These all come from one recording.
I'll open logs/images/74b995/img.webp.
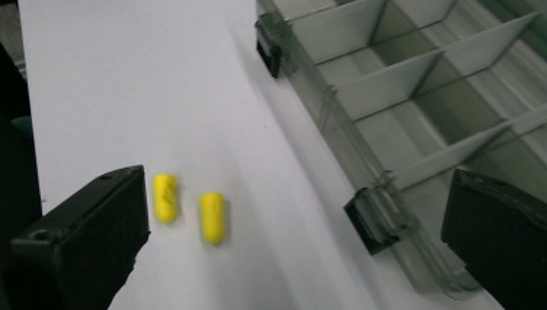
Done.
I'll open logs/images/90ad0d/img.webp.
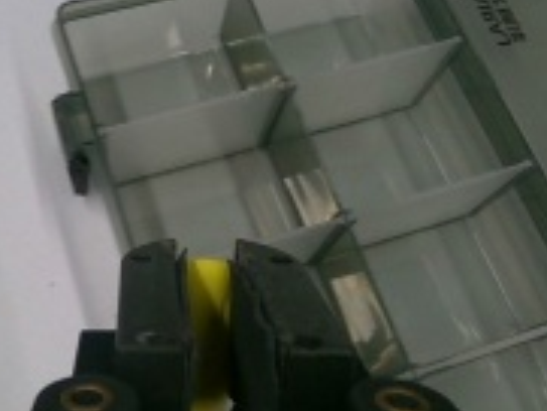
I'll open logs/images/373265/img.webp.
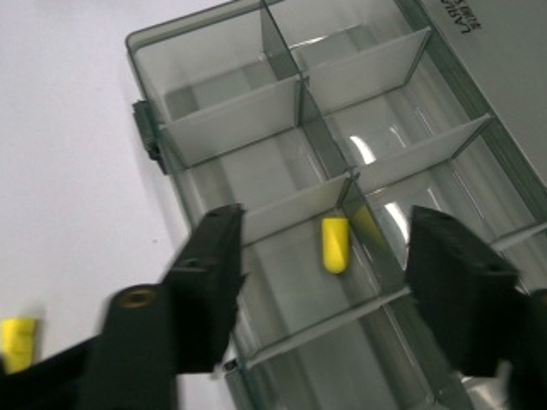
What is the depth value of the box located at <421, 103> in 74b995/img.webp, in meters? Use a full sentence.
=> The box located at <421, 103> in 74b995/img.webp is at a depth of 0.189 m.
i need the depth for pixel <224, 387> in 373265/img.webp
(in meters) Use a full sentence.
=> By my estimate, pixel <224, 387> in 373265/img.webp is 0.161 m from the camera.
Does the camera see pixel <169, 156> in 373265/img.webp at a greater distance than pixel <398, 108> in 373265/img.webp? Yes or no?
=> No.
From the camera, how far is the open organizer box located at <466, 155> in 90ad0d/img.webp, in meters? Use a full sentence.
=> From where the picture was taken, the open organizer box located at <466, 155> in 90ad0d/img.webp is about 0.266 m away.
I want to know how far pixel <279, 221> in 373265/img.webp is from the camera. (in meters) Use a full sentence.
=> Relative to the camera, pixel <279, 221> in 373265/img.webp sits at a depth of 0.161 m.
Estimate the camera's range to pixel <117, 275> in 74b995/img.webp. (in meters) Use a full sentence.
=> In camera coordinates, pixel <117, 275> in 74b995/img.webp has a depth of 0.073 m.
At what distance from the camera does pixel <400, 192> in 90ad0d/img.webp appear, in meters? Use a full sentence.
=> Relative to the camera, pixel <400, 192> in 90ad0d/img.webp sits at a depth of 0.258 m.
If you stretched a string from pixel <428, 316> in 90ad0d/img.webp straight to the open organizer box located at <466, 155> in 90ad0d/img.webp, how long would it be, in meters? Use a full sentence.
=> A straight line from pixel <428, 316> in 90ad0d/img.webp to the open organizer box located at <466, 155> in 90ad0d/img.webp would be 0.064 m long.
